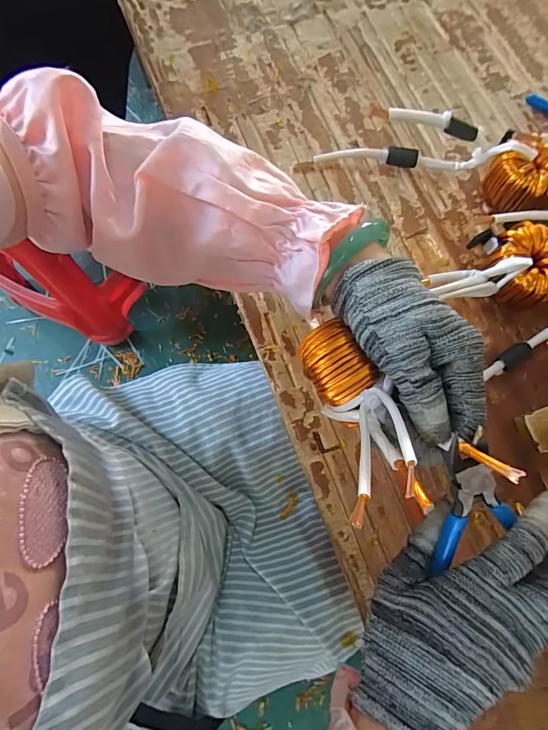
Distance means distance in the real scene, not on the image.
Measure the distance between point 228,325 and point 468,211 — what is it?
0.850m

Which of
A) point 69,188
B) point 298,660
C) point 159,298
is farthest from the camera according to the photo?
point 159,298

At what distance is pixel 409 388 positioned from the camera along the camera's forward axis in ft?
0.674

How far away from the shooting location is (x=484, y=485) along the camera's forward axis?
0.657 feet

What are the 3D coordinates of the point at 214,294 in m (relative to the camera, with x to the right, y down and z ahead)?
(-0.177, -0.213, 1.238)

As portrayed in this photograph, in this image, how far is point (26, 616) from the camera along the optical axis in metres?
0.175

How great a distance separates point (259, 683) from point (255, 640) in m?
0.068

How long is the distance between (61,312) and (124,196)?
922 millimetres

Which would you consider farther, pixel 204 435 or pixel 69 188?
pixel 204 435

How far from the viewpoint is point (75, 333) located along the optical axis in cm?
115.7

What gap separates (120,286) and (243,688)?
927mm

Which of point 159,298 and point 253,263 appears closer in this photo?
point 253,263

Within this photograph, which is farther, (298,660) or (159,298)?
(159,298)

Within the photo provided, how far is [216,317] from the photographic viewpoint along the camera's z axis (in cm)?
119.2

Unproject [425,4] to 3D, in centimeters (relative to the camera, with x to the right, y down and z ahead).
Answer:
(19.7, -46.3, 50.9)

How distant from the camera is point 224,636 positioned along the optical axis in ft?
1.287

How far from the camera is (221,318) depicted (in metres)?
1.190

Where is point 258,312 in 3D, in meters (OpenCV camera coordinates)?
(-0.013, -0.048, 0.377)

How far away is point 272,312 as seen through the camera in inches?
14.85

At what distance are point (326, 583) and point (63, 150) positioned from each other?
0.419 meters

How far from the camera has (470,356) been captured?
20.0 centimetres

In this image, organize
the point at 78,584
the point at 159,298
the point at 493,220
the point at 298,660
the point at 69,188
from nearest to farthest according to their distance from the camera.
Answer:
the point at 78,584, the point at 69,188, the point at 493,220, the point at 298,660, the point at 159,298

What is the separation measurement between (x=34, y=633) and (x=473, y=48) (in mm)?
690
